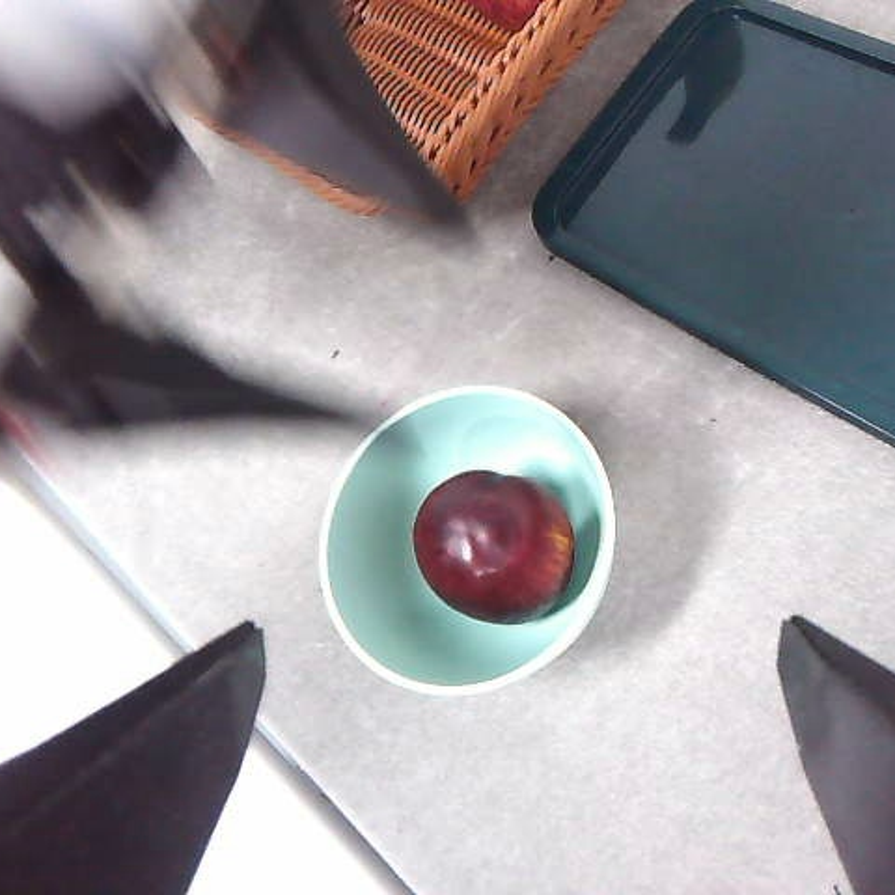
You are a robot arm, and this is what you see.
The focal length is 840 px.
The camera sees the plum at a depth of 309 mm.
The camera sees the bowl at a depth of 345 mm.
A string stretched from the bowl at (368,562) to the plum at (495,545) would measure 65 mm.
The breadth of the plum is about 62 mm.
